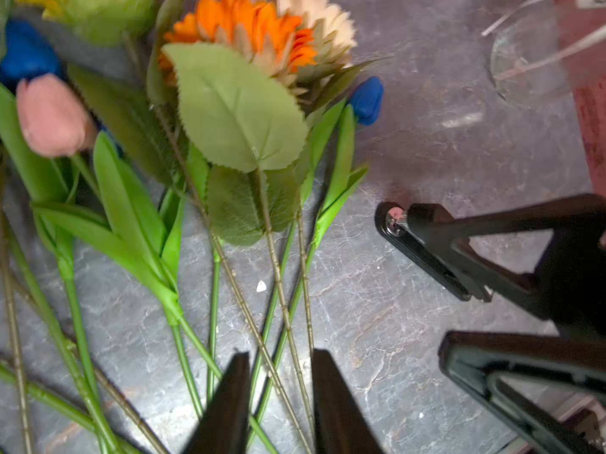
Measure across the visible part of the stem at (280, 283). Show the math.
True span ≈ 21.4 cm
Endpoints: (257, 169), (310, 430)
Apparent span = sqrt((310 - 257)^2 + (430 - 169)^2) = 266 px
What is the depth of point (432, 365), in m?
0.305
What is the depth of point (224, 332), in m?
0.228
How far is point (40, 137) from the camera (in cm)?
16.2
